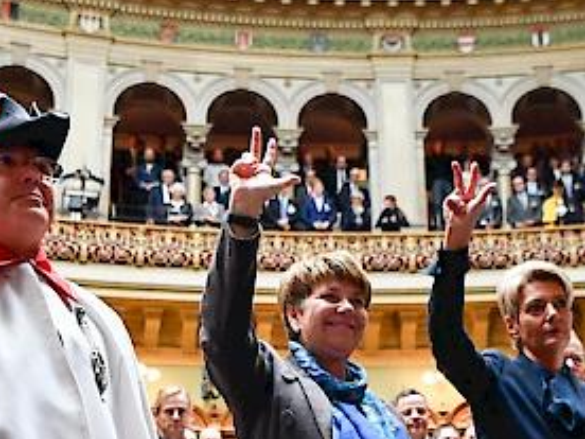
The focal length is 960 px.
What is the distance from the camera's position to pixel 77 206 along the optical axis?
1344 centimetres

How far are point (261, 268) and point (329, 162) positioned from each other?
4.49 meters

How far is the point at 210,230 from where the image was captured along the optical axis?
13588 millimetres

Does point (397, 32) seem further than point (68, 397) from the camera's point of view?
Yes

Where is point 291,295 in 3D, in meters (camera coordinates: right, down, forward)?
(0.00, 0.19, 2.43)

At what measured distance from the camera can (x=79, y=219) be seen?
13145 mm

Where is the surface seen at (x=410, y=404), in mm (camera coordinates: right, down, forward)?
(662, 1038, 5300)

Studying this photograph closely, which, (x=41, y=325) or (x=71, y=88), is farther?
(x=71, y=88)

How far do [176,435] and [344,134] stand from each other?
13.0m

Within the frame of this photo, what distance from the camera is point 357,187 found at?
14635 millimetres

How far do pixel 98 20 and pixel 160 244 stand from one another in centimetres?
398

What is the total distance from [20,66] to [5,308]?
1343 centimetres

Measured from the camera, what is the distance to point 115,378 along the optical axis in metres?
1.95

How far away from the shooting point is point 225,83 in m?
15.3

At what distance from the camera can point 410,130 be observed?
1507 centimetres

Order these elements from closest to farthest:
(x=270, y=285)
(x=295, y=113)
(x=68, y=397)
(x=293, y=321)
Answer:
(x=68, y=397)
(x=293, y=321)
(x=270, y=285)
(x=295, y=113)

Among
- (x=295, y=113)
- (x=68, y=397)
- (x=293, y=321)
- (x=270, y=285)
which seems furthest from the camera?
(x=295, y=113)

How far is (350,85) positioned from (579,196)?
399 cm

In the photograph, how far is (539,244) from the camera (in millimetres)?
13335

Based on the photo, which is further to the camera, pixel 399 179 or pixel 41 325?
pixel 399 179

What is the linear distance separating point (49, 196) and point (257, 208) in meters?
0.44

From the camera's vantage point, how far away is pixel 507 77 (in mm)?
15410

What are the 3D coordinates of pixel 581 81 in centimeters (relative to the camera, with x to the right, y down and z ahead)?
(457, -216, 1521)
